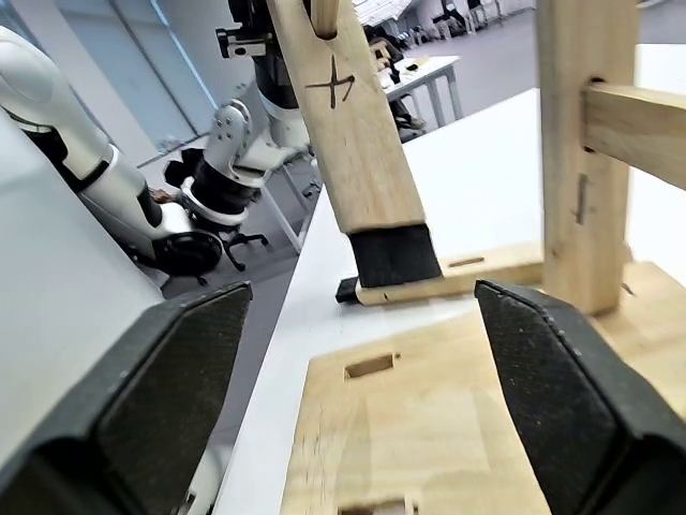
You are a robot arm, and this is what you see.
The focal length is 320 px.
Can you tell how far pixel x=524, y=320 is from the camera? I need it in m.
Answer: 0.074m
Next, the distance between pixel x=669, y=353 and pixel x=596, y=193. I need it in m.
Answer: 0.086m
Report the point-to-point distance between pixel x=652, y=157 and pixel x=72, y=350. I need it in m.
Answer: 0.275m
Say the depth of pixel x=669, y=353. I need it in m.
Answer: 0.157m
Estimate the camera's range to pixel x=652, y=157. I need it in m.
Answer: 0.110m
